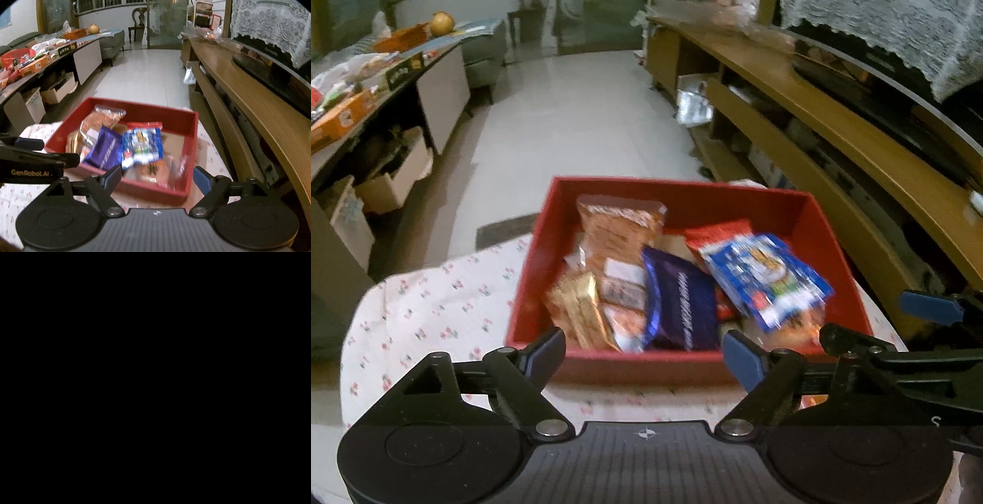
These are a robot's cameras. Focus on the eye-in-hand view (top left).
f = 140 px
(1) Guess how far the white cloth at pixel [211, 155] is from the lens. I need it in cm.
Solution: Looking through the camera, the white cloth at pixel [211, 155] is about 31.3 cm away.
(2) Guess how far the point at [71, 136] is from the lens. I need it in cm.
Solution: Looking through the camera, the point at [71, 136] is about 27.5 cm away.
(3) Guess how far the point at [133, 16] is from the lens. I need it in cm.
Solution: Looking through the camera, the point at [133, 16] is about 256.7 cm away.
(4) Guess how far the point at [234, 73] is from the lens. I need it in cm.
Solution: Looking through the camera, the point at [234, 73] is about 38.2 cm away.
(5) Guess how far the point at [122, 76] is from the lens. I need it in cm.
Solution: Looking through the camera, the point at [122, 76] is about 130.3 cm away.
(6) Guess how far the point at [77, 40] is from the lens. I need it in cm.
Solution: Looking through the camera, the point at [77, 40] is about 114.4 cm away.
